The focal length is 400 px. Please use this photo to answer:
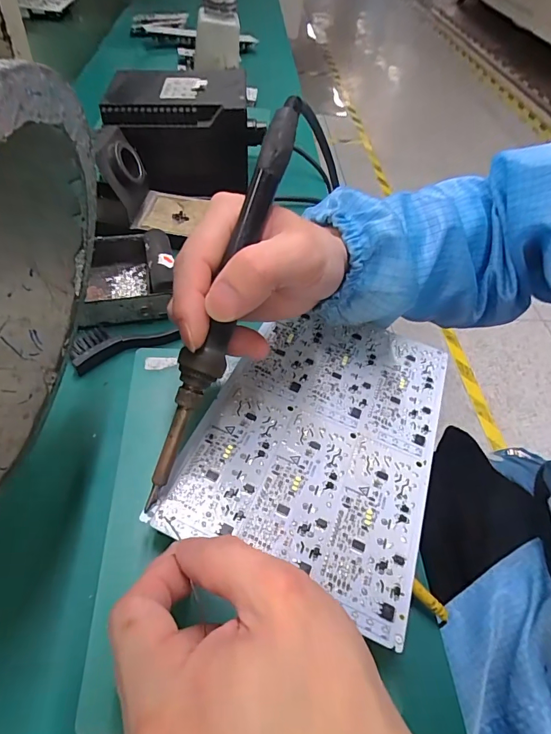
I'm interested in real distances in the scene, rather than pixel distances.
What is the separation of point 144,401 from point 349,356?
0.486ft

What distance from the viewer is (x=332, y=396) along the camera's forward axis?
10.60 inches

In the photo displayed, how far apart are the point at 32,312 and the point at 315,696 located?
21.8 cm

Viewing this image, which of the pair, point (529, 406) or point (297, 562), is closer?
point (297, 562)

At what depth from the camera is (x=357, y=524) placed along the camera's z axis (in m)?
0.215

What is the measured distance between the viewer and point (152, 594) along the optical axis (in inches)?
5.69

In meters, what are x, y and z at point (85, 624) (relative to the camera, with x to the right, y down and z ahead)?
(-0.108, 0.147, 0.216)

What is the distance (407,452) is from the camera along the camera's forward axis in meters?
0.252

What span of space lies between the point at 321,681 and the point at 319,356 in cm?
20.2

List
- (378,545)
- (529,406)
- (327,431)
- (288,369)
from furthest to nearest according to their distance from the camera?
(529,406), (288,369), (327,431), (378,545)

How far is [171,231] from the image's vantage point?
37.6 centimetres

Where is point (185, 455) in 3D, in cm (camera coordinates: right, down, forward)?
(-5.1, 5.0, 22.1)

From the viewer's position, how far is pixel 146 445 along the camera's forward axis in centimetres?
25.1

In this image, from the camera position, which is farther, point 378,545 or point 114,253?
point 114,253

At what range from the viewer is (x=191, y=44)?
735 mm

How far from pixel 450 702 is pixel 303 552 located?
0.311 ft

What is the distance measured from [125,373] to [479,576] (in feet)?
1.139

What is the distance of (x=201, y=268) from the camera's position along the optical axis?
187 millimetres

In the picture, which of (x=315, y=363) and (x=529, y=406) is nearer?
(x=315, y=363)

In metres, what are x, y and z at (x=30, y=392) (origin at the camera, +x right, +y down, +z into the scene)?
(-0.136, 0.014, 0.214)

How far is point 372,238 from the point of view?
0.755 feet

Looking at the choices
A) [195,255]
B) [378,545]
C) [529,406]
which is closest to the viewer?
[195,255]

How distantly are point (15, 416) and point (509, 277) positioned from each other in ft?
1.171
